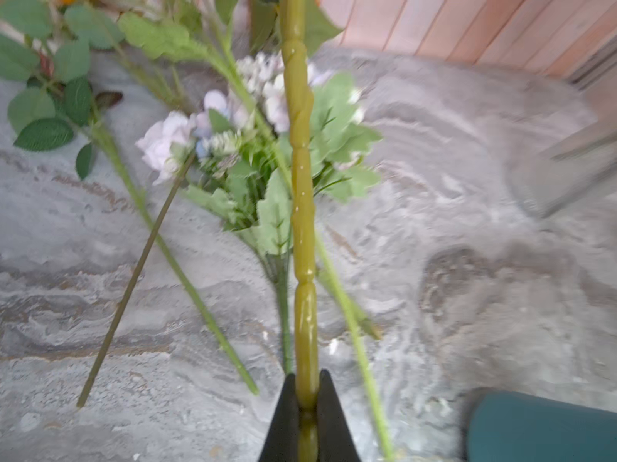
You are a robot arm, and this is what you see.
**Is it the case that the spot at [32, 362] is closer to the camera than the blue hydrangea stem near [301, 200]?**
No

